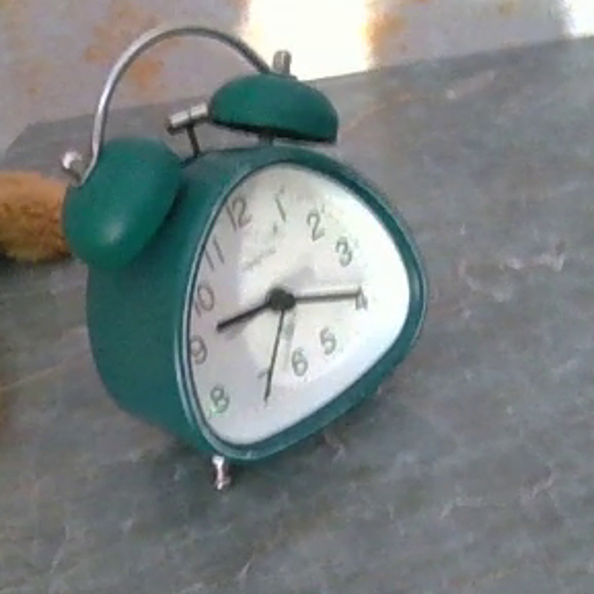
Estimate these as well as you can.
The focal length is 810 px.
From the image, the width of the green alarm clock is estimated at 3.2 inches.
